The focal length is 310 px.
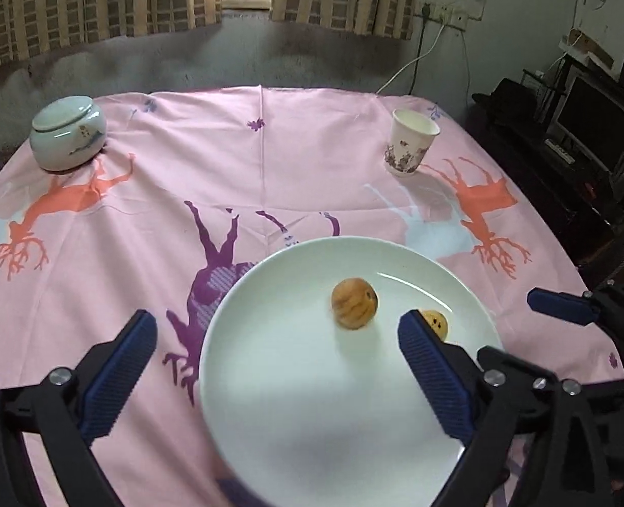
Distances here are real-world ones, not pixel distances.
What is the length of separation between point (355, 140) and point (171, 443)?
1.563ft

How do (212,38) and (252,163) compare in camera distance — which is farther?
(212,38)

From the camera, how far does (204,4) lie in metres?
0.675

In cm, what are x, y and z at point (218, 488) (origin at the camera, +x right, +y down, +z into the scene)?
(-5.9, 16.9, 16.8)

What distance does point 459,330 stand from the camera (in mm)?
273

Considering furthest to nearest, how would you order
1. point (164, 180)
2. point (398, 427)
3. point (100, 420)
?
point (164, 180) > point (398, 427) > point (100, 420)

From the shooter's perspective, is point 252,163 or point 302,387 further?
point 252,163

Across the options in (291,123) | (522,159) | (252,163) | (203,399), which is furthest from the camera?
(522,159)

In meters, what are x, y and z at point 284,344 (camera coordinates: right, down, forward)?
(-0.022, 0.076, 0.252)

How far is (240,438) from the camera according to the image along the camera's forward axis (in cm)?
18.7

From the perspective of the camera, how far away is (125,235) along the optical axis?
11.45 inches

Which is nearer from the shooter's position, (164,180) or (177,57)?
(164,180)

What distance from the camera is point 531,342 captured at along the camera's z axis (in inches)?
10.99

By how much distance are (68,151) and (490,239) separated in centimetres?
60.4

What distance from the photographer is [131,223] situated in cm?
31.1

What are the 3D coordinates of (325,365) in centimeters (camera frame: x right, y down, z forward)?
(1.2, 9.2, 24.7)

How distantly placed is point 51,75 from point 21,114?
9.32 inches

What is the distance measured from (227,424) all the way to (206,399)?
0.078ft

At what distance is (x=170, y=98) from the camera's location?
0.509 m

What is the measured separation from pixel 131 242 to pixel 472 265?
38.5cm

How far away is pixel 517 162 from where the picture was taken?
3.054ft

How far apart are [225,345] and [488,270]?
0.307 meters

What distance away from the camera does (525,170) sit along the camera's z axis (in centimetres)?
89.8
